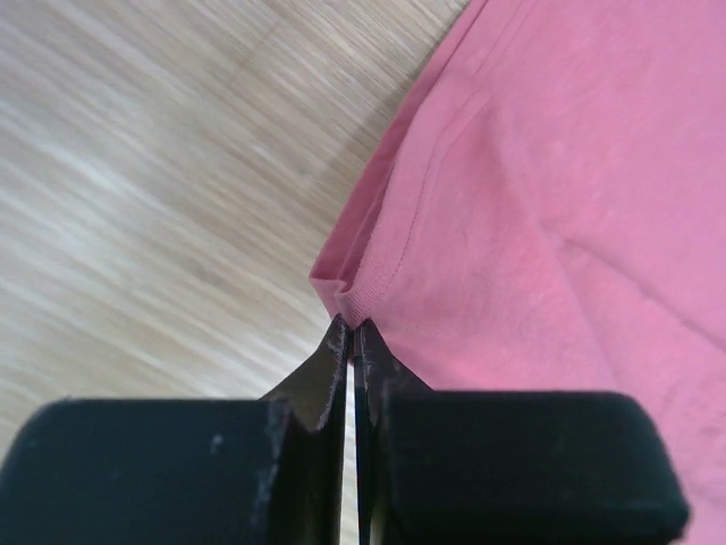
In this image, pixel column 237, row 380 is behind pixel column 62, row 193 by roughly 34mm.
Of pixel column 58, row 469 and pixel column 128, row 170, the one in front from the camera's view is pixel column 58, row 469.
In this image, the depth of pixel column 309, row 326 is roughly 229mm.
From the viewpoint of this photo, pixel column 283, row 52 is 200mm away.
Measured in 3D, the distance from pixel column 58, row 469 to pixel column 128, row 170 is 196mm.
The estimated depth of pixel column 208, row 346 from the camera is 221mm.
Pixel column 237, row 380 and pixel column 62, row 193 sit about 118mm from each other.
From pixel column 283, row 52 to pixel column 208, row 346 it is 144mm.
